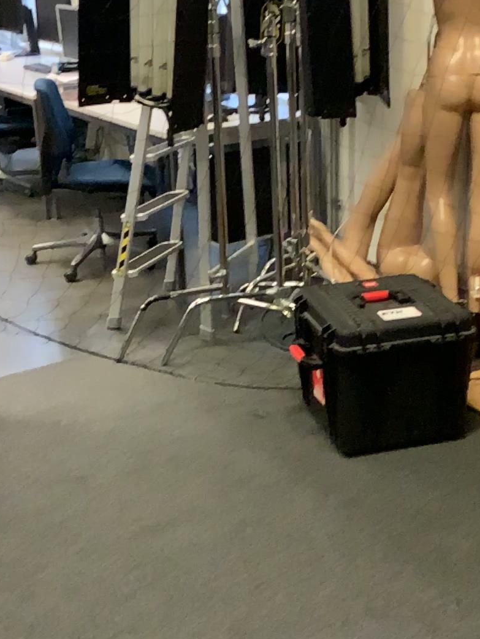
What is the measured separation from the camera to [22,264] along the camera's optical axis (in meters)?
4.74

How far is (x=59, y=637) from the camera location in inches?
89.9

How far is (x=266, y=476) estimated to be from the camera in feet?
9.62

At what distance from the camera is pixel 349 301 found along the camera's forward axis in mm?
3108

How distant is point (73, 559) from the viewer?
8.43ft

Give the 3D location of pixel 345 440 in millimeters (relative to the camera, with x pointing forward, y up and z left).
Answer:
(2987, -366, -321)

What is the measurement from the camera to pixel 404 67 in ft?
13.3

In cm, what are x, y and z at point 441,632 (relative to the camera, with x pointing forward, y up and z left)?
(224, -71, -46)

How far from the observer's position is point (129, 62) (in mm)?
3583

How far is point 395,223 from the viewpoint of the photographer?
3.97 meters

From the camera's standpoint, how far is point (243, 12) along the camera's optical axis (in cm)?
396

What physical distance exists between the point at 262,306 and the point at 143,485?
1439mm

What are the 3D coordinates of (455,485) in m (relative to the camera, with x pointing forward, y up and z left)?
(2.84, -0.48, -0.62)
